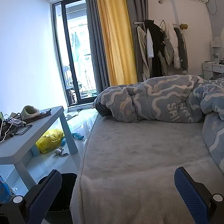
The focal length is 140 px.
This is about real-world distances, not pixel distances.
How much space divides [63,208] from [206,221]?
84.0 cm

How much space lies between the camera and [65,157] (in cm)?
120.4

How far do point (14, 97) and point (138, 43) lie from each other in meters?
1.724

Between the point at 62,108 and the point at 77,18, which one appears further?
the point at 77,18

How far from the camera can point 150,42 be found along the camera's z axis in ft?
5.895

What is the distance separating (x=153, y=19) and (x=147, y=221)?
103.76 inches

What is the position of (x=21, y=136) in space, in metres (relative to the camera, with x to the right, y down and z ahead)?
(-0.516, 0.125, 0.671)

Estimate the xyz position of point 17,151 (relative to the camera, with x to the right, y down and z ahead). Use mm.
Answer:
(-440, 168, 524)

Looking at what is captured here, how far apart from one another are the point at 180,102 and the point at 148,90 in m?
0.165

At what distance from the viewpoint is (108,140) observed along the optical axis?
509 millimetres

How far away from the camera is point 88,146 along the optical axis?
19.92 inches

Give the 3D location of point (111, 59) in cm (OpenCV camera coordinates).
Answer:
(-0.9, -83.8, 212.6)

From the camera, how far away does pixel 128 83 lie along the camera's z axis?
7.413ft

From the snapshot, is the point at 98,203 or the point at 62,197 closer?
the point at 98,203

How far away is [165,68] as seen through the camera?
6.803 feet

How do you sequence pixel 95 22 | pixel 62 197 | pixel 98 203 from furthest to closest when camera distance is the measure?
1. pixel 95 22
2. pixel 62 197
3. pixel 98 203

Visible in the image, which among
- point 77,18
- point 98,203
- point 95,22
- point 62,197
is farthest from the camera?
point 77,18

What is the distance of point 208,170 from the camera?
0.271 metres

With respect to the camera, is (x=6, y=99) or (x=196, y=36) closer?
(x=6, y=99)

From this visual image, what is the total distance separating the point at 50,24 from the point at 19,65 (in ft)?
4.538

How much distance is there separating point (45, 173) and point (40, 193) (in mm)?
1169

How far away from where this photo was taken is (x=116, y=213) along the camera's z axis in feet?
0.783

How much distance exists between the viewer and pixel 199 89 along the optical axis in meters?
0.498
